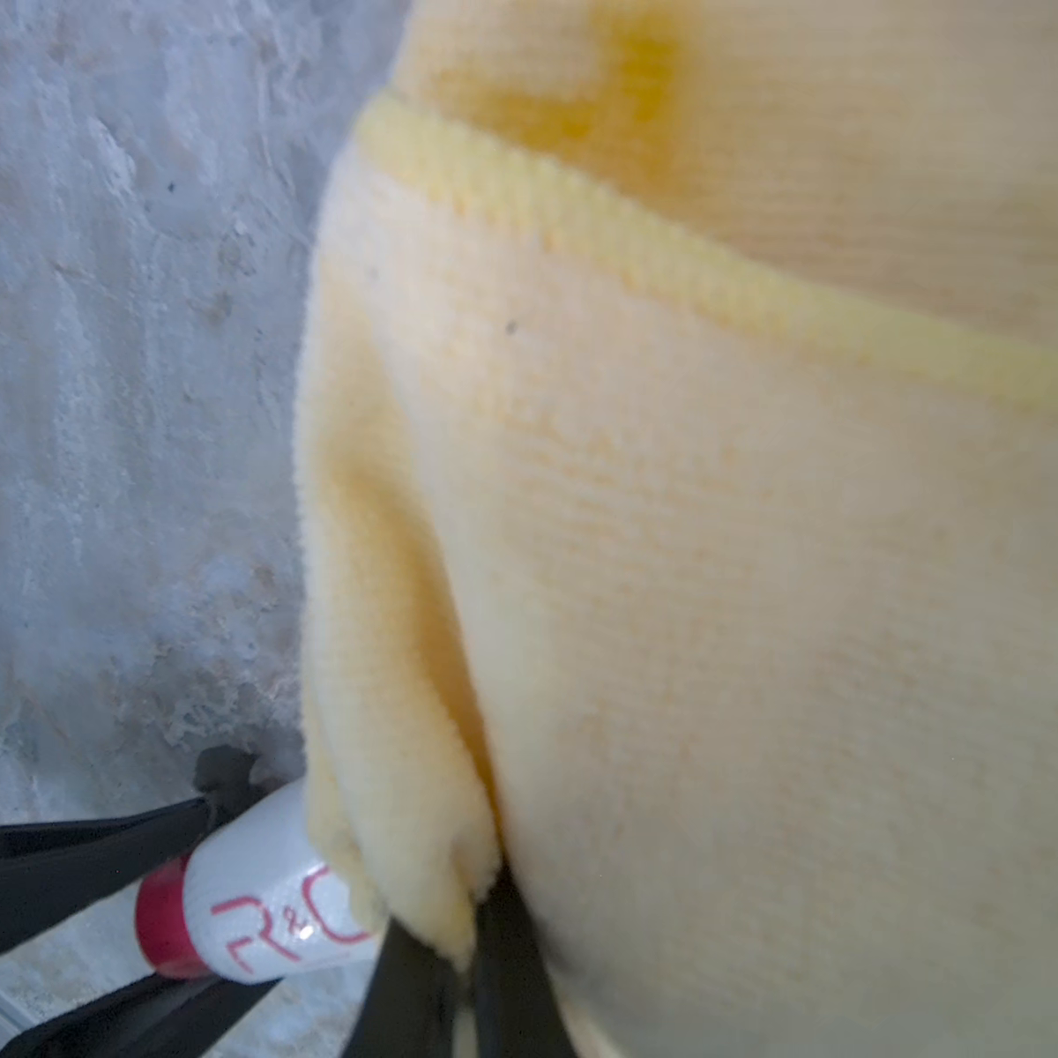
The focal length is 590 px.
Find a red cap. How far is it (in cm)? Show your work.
Position in the image: (161, 927)
Endpoints: (156, 870), (179, 978)
Size in the image = √((179 − 156)² + (978 − 870)²) = 110 px
Real size ≈ 2.2 cm
Depth = focal length × real size ÷ size in the image = 590 × 2.2 ÷ 110 = 11.8 cm
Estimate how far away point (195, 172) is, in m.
0.112
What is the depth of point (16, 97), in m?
0.124
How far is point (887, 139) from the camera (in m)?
0.059
